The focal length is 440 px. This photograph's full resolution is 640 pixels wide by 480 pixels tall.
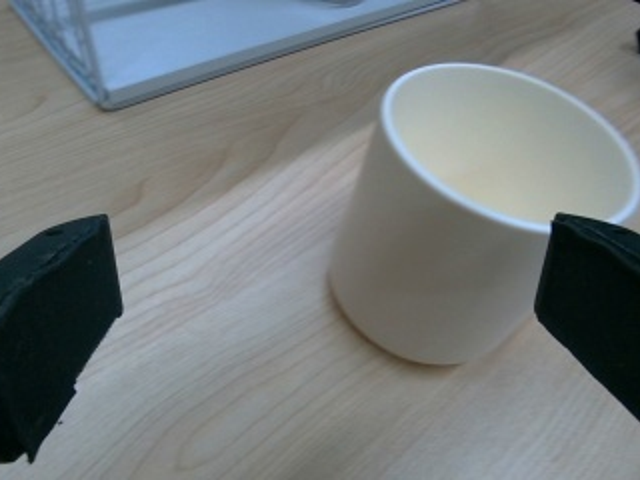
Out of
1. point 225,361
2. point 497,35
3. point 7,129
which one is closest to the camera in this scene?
point 225,361

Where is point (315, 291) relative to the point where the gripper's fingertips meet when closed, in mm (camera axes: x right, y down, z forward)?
(-7, 21, 86)

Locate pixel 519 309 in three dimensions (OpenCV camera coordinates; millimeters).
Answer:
(69, 24, 155)

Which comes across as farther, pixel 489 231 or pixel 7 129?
pixel 7 129

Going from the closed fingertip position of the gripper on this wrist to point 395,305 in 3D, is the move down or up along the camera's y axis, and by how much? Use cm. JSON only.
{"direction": "down", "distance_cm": 2.2}

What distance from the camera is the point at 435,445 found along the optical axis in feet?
0.54

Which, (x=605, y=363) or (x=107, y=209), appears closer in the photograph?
(x=605, y=363)

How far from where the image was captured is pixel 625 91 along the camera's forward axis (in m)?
0.37

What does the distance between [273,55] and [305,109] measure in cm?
6.0

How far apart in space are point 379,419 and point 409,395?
0.02m

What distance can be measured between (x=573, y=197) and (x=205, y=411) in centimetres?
15.9

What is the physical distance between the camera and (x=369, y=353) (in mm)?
184

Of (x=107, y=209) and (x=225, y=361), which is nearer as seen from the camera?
(x=225, y=361)

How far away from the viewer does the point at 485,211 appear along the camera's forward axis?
0.399 feet

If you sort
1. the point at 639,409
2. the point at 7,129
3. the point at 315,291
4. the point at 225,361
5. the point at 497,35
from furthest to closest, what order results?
the point at 497,35, the point at 7,129, the point at 315,291, the point at 225,361, the point at 639,409

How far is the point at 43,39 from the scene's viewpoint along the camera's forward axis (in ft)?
0.94

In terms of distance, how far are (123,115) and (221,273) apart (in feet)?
0.42

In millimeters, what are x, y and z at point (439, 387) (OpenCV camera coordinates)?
(48, 60, 180)

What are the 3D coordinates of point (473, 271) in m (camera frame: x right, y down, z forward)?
(0.047, 0.010, 0.137)

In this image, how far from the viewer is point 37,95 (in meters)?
0.25

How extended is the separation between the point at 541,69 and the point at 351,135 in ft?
0.68

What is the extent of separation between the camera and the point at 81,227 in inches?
2.90

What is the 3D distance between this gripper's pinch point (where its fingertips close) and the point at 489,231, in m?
0.04

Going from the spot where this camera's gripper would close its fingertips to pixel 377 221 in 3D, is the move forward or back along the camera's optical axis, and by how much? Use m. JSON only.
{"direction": "forward", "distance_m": 0.037}

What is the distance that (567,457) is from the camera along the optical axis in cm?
17.0

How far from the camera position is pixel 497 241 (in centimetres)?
12.6
